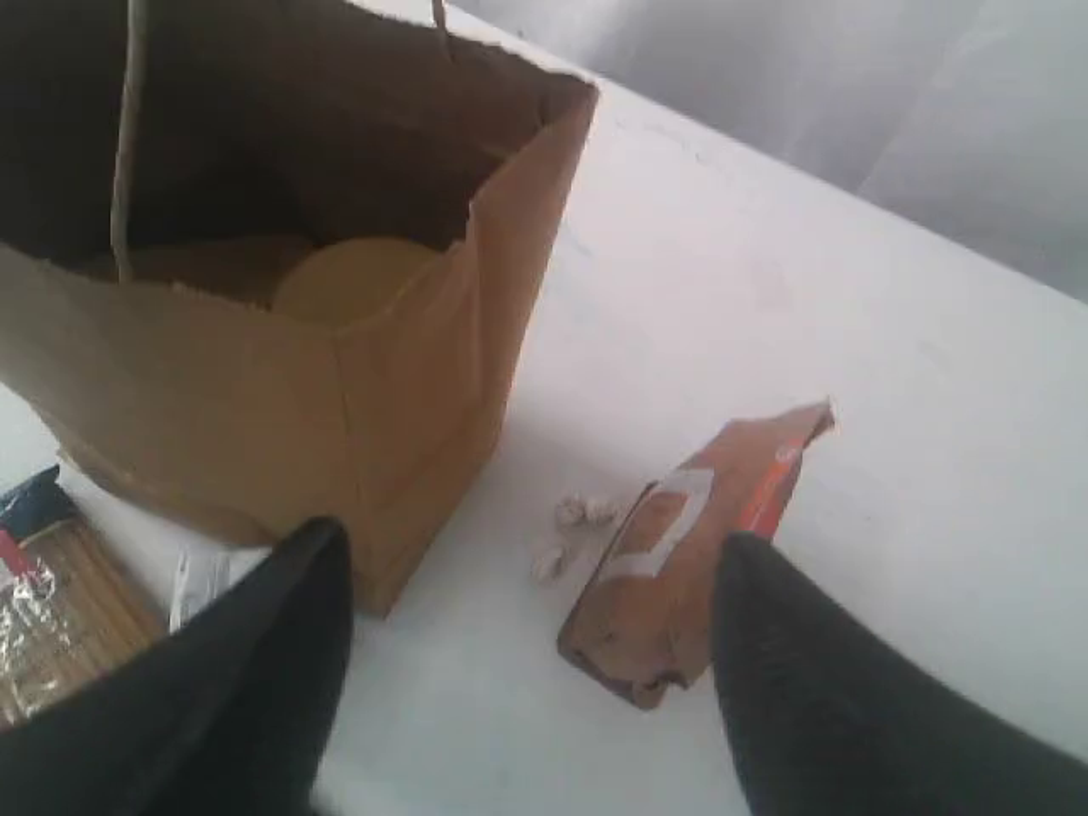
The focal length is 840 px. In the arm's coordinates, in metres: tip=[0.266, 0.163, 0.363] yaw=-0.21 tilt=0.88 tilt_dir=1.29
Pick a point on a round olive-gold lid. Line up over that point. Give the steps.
Round olive-gold lid: pixel (347, 281)
Spot straight below the gripper: (466, 778)
Offset right in the image ~ -0.066 m
Offset up in the image ~ 0.186 m
Image right, in the arm's axes = (cos(yaw), sin(yaw)) = (cos(-0.21), sin(-0.21)) = (0.978, -0.208)
Image up, in the arm's axes = (-sin(yaw), cos(yaw)) = (0.208, 0.978)
Move = offset right * image right + offset up * image up = -0.066 * (0.978, -0.208) + 0.186 * (0.208, 0.978) = (-0.026, 0.196) m
Goal = tip + move = (0.266, 0.163) + (-0.026, 0.196) = (0.240, 0.359) m
Distance to move = sqrt((-0.026)**2 + 0.196**2) = 0.198 m
Already lined up (within 0.02 m)? 0.198 >= 0.02, so no
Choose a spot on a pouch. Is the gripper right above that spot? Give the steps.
Pouch: pixel (680, 555)
Spot straight below the gripper: (466, 778)
Offset right in the image ~ 0.085 m
Offset up in the image ~ 0.080 m
Image right, in the arm's axes = (cos(yaw), sin(yaw)) = (cos(-0.21), sin(-0.21)) = (0.978, -0.208)
Image up, in the arm's axes = (-sin(yaw), cos(yaw)) = (0.208, 0.978)
Move = offset right * image right + offset up * image up = 0.085 * (0.978, -0.208) + 0.080 * (0.208, 0.978) = (0.100, 0.061) m
Goal = tip + move = (0.266, 0.163) + (0.100, 0.061) = (0.366, 0.224) m
Distance to move = sqrt(0.100**2 + 0.061**2) = 0.117 m
Lined up (within 0.02 m)? 0.117 >= 0.02, so no
